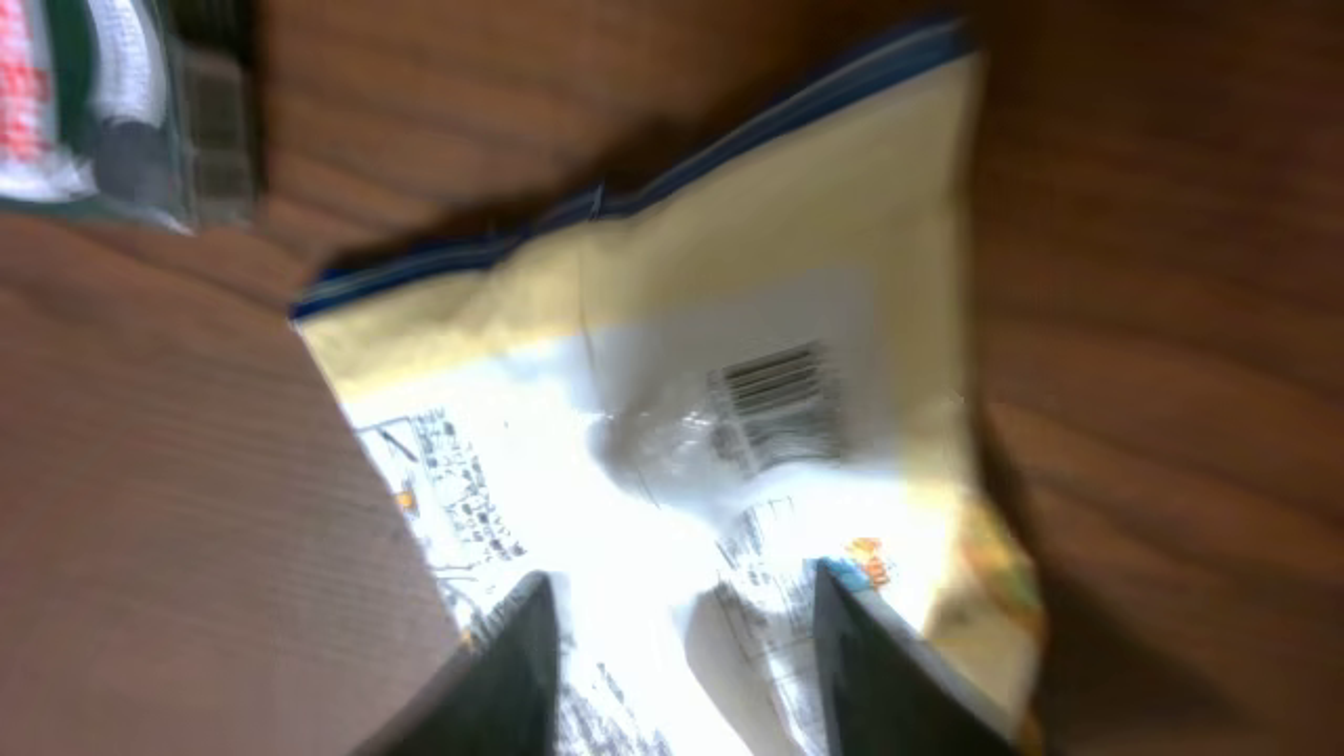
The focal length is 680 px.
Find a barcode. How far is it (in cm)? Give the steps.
Location: (778, 389)
Opposite edges: (765, 358), (796, 461)
Apparent size = √((796 − 765)² + (461 − 358)²) = 108 px
Physical size ≈ 2.2 cm
Distance from the camera = focal length × physical size / apparent size = 680 × 2.2 / 108 = 13.9 cm
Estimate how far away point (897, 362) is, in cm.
13.7
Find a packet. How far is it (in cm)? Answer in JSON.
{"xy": [645, 379], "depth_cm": 13.6}
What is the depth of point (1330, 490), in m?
0.15
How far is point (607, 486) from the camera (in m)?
0.14
